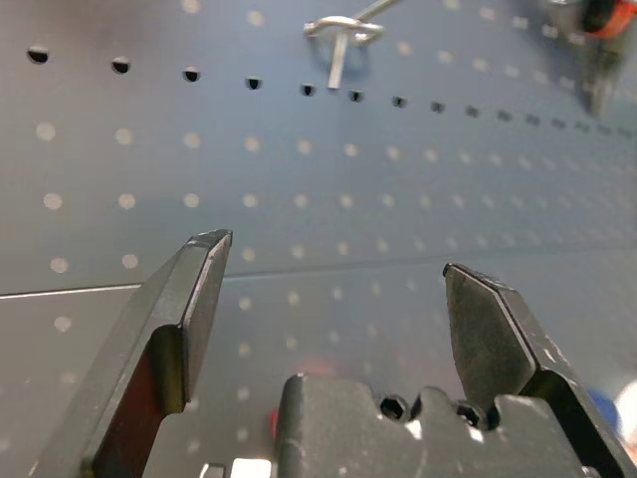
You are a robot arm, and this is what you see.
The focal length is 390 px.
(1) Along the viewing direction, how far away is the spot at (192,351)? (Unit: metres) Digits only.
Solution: 0.084
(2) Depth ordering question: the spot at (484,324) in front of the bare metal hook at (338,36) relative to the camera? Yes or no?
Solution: yes
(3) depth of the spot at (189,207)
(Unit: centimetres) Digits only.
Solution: 16.7
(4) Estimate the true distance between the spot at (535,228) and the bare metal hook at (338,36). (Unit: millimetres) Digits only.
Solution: 173
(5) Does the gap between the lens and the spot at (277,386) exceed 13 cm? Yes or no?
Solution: yes
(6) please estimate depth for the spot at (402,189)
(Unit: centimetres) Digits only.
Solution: 20.5
